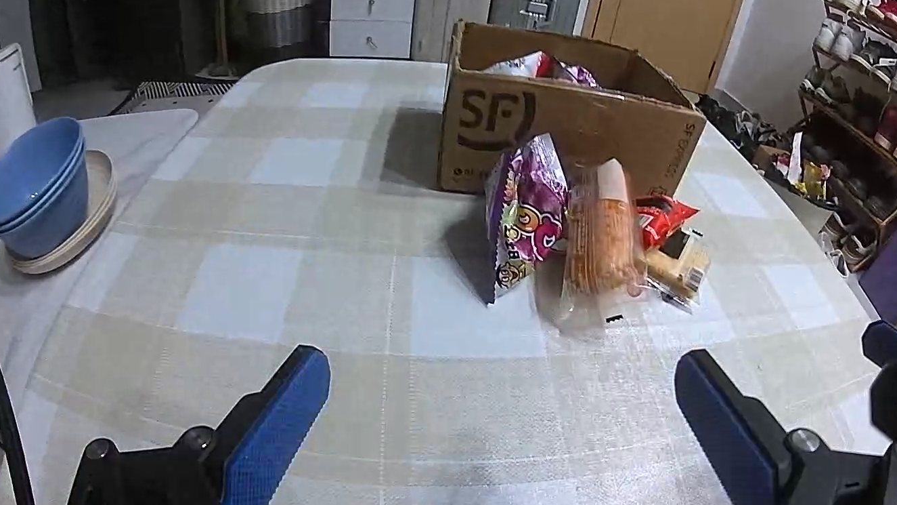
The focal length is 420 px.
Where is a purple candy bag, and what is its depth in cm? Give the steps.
Pixel: (527, 182)
Edges: (486, 219), (563, 215)
Span in the image = √((563 - 486)² + (219 - 215)²) = 77 px
Physical span ≈ 4.9 cm
Depth = focal length · physical span / span in the image = 420 · 4.9 / 77 = 26.7 cm
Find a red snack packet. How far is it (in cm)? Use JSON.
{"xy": [662, 215], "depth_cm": 27.4}
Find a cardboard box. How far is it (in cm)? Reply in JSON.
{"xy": [647, 127], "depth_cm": 29.2}
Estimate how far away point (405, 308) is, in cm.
23.4
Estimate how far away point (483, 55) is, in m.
0.406
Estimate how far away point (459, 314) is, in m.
0.237
